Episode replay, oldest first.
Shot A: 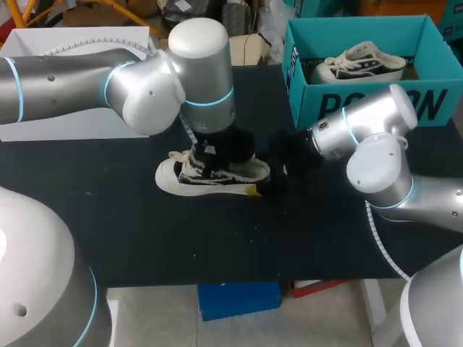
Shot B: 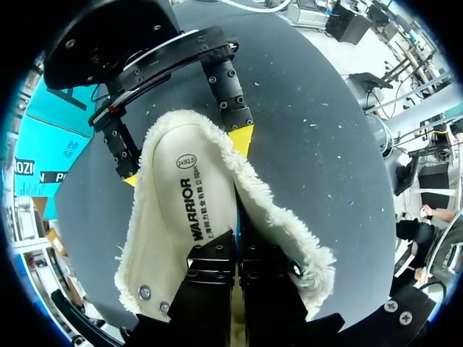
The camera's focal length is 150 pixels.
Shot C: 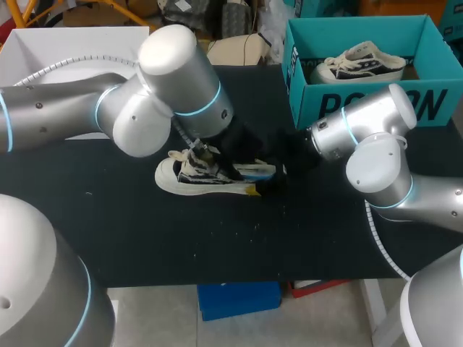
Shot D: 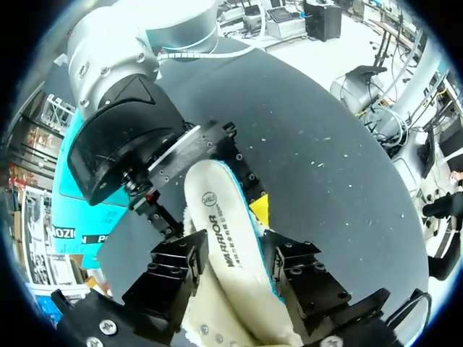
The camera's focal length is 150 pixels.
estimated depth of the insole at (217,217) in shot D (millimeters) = 112
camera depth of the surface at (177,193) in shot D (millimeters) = 205
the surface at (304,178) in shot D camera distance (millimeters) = 161
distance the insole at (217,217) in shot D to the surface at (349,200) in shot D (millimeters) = 148
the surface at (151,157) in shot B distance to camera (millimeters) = 110
